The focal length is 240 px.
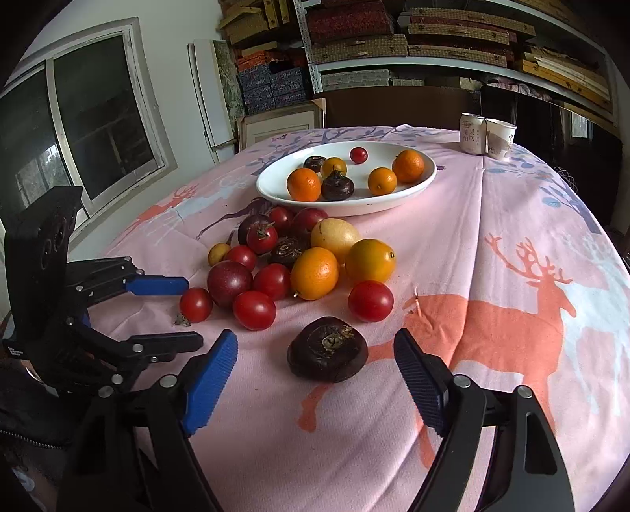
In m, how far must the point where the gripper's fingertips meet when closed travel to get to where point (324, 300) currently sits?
0.055

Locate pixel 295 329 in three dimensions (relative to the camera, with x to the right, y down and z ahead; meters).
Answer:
(-0.015, 0.043, 0.167)

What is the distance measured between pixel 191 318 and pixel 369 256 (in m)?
0.148

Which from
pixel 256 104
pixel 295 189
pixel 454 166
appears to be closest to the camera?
pixel 295 189

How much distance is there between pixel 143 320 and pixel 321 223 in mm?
195

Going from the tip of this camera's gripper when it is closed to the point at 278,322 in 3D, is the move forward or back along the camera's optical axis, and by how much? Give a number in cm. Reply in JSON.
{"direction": "forward", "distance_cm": 4.5}

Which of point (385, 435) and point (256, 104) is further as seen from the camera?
point (256, 104)

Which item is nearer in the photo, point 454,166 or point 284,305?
point 284,305

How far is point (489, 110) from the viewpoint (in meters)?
0.732

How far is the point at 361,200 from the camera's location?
8.94 inches

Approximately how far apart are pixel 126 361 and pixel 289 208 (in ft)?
0.715

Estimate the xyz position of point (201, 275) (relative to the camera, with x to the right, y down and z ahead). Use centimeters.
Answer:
(-12.6, 0.7, 24.2)

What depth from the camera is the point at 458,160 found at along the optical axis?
1.242 ft

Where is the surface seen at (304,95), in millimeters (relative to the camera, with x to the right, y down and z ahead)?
(-79, -1098, 1254)

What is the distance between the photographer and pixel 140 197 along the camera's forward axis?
103.8 cm

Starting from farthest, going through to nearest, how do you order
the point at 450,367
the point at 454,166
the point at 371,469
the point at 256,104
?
the point at 256,104 > the point at 454,166 > the point at 450,367 > the point at 371,469

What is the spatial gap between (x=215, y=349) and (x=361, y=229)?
0.650ft

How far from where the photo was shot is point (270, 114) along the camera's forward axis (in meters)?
1.315

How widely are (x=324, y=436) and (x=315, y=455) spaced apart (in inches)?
0.45

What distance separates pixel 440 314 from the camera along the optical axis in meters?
0.153

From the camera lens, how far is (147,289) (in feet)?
0.582

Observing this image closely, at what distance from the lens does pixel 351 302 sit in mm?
161

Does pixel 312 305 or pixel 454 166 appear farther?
pixel 454 166

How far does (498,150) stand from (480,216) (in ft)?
0.976

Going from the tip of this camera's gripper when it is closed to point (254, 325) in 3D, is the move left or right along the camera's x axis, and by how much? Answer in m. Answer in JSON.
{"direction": "left", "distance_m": 0.044}

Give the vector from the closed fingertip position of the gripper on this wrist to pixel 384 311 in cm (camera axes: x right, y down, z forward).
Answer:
(4.3, -0.8, 2.3)

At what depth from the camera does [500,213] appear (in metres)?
0.226
